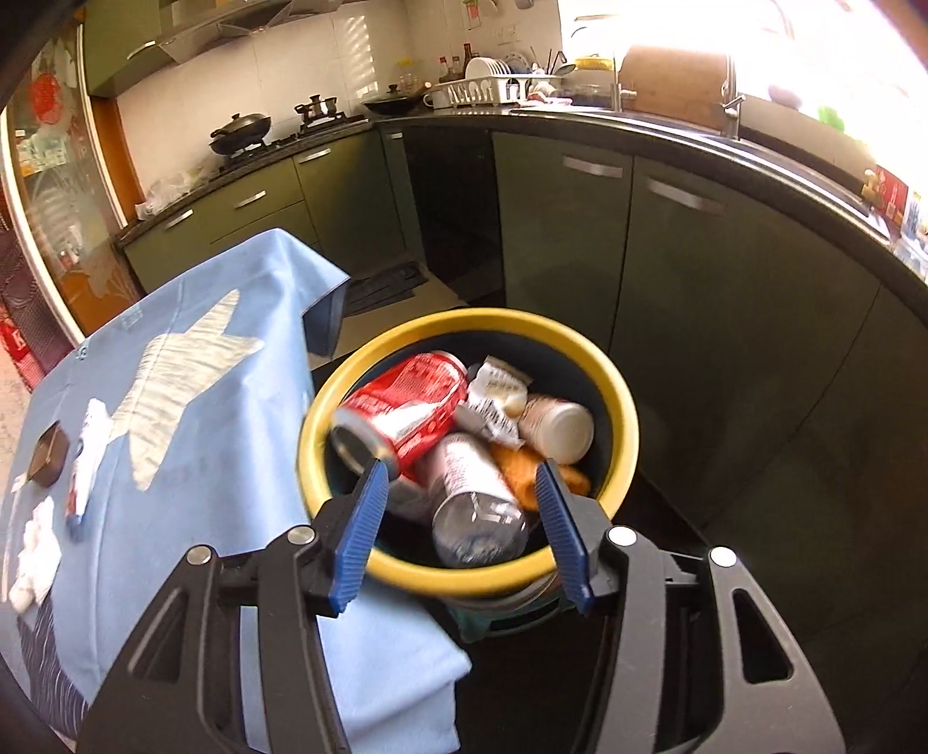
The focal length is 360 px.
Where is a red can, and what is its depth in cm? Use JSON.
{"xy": [394, 420], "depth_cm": 23.2}
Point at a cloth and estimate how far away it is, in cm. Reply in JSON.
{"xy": [201, 378], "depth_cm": 23.0}
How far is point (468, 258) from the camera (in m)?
1.14
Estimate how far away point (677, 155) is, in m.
0.35
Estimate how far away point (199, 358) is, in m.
0.25
